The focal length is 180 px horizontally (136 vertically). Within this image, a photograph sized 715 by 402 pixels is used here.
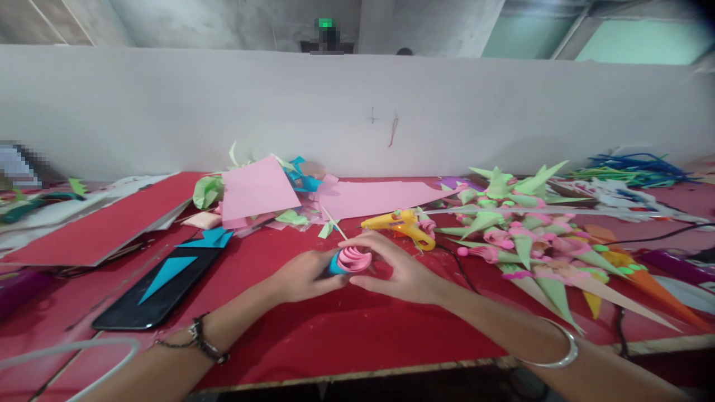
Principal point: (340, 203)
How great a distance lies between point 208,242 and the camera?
1.013 feet

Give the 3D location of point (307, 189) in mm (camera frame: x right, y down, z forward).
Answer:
(-89, -49, 471)

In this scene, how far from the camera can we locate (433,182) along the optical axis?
1.965ft

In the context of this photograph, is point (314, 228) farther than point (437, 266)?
Yes

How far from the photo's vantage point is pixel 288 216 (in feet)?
1.262

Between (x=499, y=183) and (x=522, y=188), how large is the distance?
1.77 inches

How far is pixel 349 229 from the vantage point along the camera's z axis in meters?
0.365

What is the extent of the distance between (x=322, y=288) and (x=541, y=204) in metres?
0.433

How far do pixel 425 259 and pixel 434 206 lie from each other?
0.189 meters

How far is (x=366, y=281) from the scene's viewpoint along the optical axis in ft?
0.589

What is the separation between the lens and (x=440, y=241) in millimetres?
338

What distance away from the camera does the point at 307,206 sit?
440mm

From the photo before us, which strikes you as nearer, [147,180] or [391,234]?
[391,234]

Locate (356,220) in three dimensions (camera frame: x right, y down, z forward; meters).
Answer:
(0.033, 0.052, 0.398)

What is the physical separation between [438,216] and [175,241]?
55.9 cm

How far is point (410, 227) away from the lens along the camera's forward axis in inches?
11.56

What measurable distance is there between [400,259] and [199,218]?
40.9cm

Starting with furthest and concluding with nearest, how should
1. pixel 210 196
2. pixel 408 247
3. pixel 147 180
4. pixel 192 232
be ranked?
pixel 147 180, pixel 210 196, pixel 192 232, pixel 408 247

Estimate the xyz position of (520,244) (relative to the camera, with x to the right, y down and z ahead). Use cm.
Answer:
(27.3, 8.4, 26.9)

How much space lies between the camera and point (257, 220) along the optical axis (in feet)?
1.271

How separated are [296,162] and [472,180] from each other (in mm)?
598

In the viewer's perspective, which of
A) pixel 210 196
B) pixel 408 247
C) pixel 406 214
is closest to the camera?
pixel 406 214

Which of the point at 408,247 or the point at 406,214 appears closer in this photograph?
the point at 406,214
